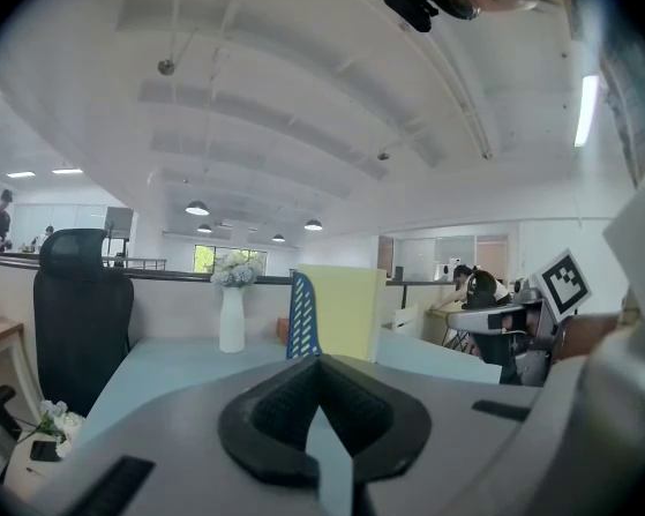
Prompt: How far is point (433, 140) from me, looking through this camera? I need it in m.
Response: 2.640 metres

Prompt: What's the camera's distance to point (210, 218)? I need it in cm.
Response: 516.3 centimetres

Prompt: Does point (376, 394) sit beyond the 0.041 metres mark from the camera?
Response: Yes

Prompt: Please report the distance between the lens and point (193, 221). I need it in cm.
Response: 489.7 centimetres

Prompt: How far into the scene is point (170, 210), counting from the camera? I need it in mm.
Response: 4385 millimetres

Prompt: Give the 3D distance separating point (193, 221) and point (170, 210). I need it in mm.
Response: 831 millimetres

